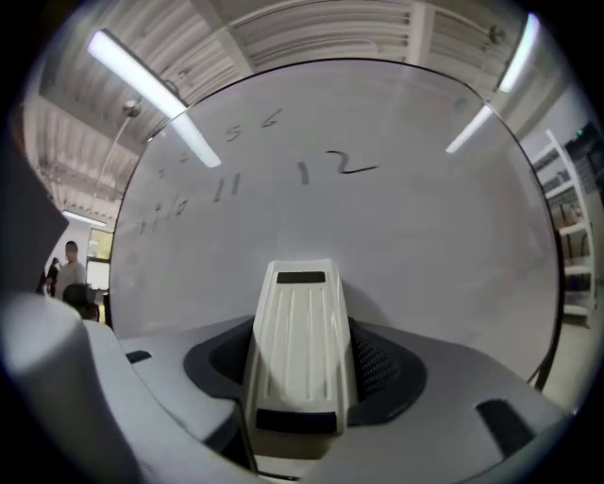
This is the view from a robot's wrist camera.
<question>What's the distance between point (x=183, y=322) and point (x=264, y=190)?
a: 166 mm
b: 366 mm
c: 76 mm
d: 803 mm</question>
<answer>a</answer>
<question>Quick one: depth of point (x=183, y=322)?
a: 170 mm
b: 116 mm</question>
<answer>b</answer>
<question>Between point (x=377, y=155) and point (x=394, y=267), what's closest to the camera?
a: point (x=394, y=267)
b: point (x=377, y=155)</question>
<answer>a</answer>
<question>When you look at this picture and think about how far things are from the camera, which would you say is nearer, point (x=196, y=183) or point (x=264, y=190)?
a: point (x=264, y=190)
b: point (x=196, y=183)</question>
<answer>a</answer>
